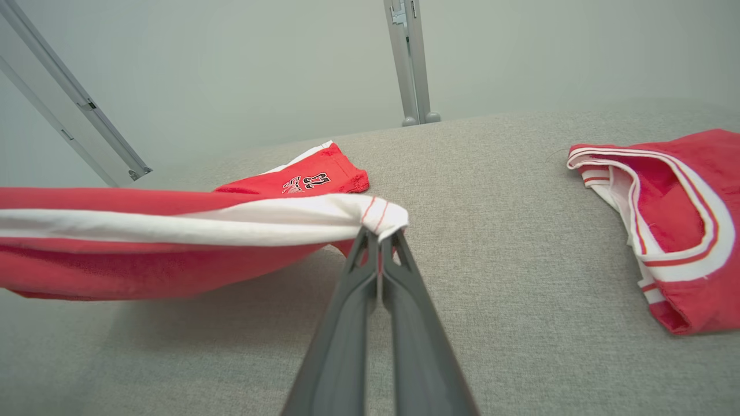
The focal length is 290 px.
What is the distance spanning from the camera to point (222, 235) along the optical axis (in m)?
0.121

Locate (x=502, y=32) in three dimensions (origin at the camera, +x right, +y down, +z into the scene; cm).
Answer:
(28.9, -38.5, 61.0)

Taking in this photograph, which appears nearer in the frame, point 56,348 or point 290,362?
point 290,362

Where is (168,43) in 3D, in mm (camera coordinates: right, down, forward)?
(-521, -428, 712)

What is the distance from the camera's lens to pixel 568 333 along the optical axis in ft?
0.582

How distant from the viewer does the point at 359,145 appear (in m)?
0.424

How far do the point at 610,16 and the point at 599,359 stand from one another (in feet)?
2.374

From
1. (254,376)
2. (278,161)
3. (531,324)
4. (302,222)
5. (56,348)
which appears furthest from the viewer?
(278,161)

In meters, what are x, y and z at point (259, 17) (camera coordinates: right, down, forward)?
(-0.259, -0.448, 0.652)

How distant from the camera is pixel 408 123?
0.759 metres

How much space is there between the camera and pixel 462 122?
1.384 feet

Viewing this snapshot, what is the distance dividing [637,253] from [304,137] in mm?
793

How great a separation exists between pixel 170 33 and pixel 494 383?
955mm

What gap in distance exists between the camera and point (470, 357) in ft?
0.583

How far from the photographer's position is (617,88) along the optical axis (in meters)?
0.639

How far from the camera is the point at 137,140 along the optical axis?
0.922 metres

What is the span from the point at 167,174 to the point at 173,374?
0.451 metres

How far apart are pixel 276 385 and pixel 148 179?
0.554m

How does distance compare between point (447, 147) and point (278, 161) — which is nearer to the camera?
point (447, 147)

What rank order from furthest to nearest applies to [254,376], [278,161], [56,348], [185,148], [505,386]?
[185,148] → [278,161] → [56,348] → [254,376] → [505,386]

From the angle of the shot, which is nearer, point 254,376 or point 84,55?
point 254,376

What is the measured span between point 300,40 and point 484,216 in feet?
2.118

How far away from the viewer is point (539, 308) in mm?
192
